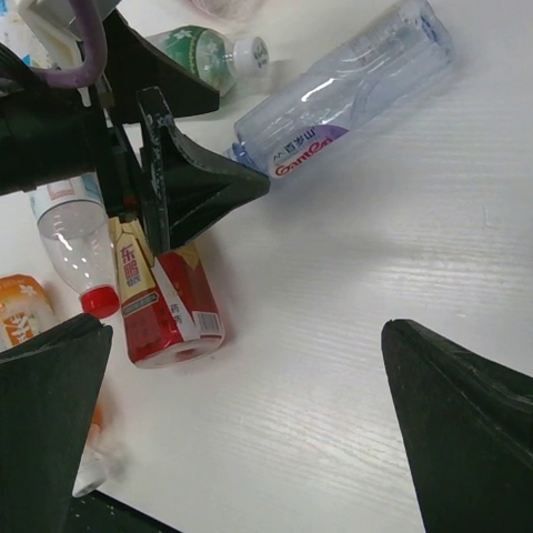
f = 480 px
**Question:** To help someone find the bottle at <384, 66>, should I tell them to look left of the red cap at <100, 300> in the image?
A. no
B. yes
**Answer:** A

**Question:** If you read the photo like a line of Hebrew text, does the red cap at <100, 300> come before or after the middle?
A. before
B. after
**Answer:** B

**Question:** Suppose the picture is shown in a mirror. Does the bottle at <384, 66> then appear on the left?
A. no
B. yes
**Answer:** B

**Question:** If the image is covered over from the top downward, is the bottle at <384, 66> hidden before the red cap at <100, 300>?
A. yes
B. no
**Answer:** A

